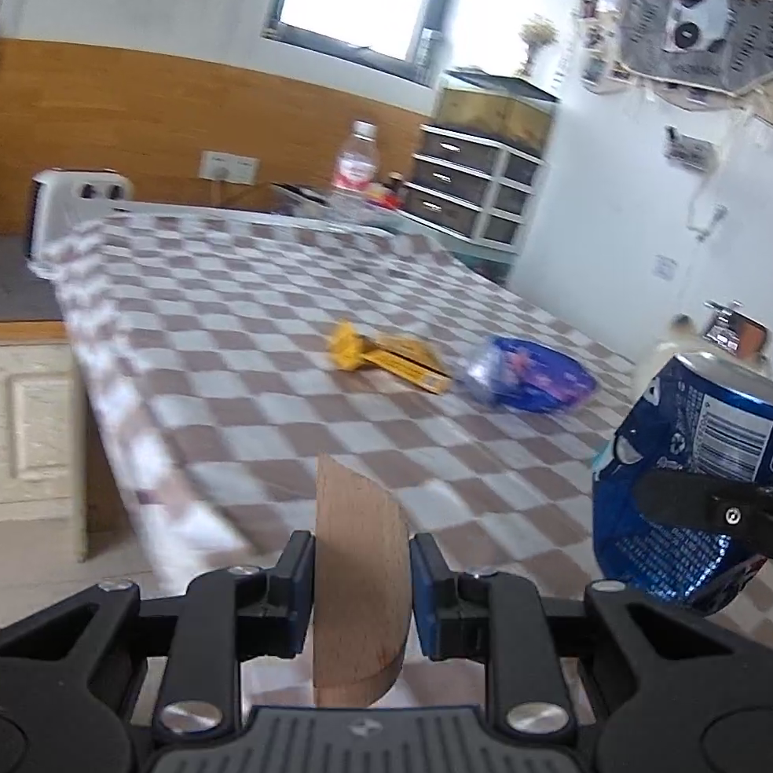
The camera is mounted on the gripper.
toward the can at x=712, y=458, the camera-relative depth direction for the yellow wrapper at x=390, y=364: closer
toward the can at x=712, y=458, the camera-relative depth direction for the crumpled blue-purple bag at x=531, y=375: closer
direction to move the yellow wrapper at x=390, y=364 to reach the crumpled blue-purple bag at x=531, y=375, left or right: right
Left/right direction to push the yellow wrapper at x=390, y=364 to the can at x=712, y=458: right.
